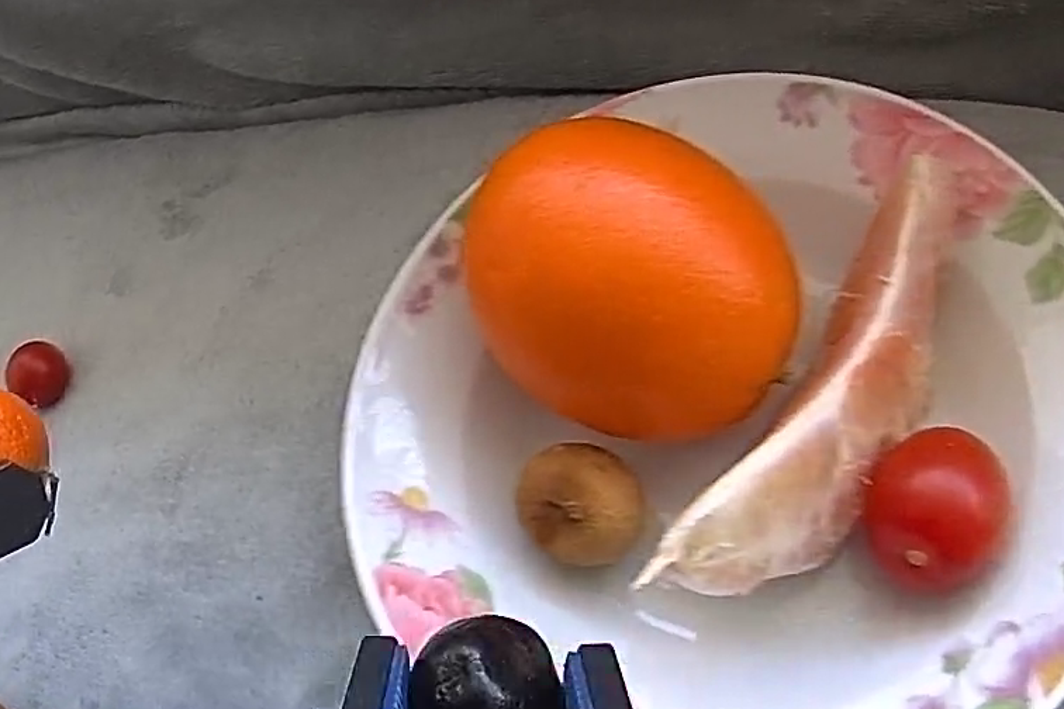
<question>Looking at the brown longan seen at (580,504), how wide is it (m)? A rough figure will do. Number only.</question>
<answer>0.03</answer>
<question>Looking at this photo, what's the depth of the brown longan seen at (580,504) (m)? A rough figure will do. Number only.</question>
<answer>0.18</answer>
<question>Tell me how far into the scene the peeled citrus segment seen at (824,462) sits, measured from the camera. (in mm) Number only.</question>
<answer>154</answer>
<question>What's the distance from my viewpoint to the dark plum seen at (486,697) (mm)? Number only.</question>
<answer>114</answer>
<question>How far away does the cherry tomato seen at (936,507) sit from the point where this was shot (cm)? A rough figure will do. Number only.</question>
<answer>15</answer>
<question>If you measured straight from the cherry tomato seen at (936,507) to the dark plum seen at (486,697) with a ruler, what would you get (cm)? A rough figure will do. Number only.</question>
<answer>9</answer>
